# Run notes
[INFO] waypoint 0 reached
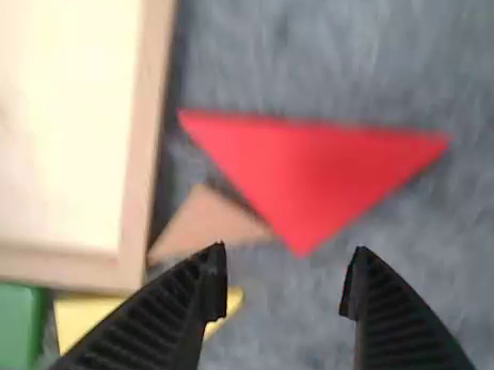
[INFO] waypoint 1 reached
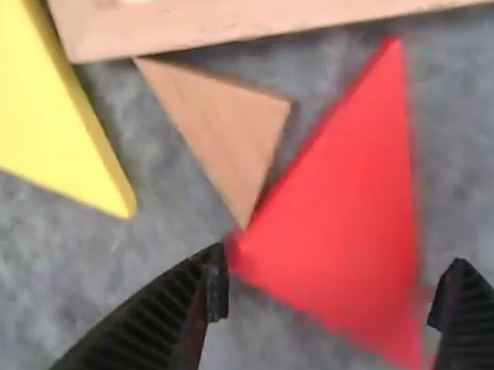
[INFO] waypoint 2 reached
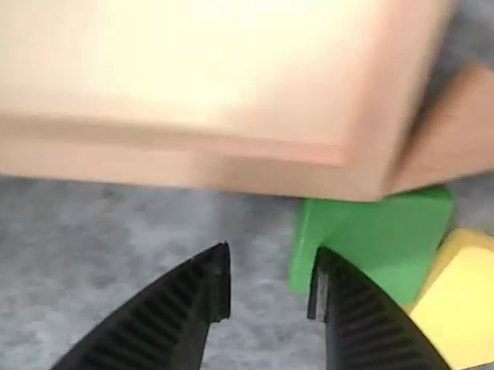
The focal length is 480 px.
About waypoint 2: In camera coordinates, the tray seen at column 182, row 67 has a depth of 10 centimetres.
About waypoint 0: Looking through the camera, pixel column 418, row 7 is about 16 centimetres away.
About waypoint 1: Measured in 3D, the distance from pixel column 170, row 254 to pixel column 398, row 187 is 6 centimetres.
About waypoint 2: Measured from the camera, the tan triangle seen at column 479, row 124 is 10 centimetres away.
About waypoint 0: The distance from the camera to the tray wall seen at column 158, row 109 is 16 centimetres.
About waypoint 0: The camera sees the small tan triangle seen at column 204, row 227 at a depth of 17 centimetres.
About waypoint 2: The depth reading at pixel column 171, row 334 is 9 centimetres.
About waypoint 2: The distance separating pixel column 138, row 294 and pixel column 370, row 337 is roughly 5 centimetres.
